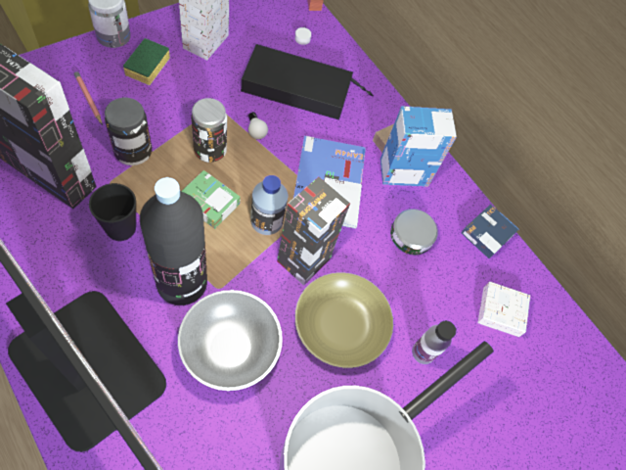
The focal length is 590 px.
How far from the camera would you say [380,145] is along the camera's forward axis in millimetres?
1216

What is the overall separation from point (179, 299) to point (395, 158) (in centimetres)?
46.7

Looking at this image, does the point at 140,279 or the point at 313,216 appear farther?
the point at 140,279

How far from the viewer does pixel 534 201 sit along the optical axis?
236.4cm

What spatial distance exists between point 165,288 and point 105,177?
291mm

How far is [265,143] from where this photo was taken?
119.8 centimetres

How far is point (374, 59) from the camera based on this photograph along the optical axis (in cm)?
260.4

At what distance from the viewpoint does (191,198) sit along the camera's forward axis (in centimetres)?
83.0

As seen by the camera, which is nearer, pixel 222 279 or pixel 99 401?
pixel 99 401

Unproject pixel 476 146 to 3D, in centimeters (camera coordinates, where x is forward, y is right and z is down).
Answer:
(245.4, 67.6, -36.5)

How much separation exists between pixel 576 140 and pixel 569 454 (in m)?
1.87

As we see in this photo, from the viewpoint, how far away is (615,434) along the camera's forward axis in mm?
1016

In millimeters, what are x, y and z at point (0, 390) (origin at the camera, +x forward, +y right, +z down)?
(1780, -935, 464)

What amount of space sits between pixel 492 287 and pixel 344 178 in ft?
1.14

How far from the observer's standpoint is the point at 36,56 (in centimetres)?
122.3

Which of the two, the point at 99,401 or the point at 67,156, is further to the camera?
the point at 67,156

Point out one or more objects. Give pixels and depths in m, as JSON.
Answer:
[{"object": "bulb", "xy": [256, 126], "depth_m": 1.167}, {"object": "pencil", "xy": [88, 97], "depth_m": 1.180}, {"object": "jar", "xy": [128, 131], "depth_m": 1.043}, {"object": "bowl", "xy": [343, 319], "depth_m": 1.042}]

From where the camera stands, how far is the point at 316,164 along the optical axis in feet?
3.86
